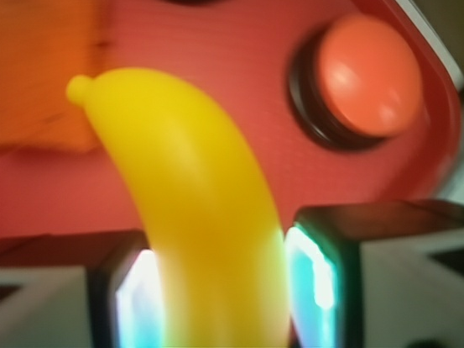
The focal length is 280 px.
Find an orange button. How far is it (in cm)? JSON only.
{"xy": [368, 72], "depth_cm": 15.3}
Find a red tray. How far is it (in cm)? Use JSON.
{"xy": [231, 44], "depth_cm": 18.1}
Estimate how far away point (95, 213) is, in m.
0.165
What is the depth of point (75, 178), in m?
0.164
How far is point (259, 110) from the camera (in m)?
0.183
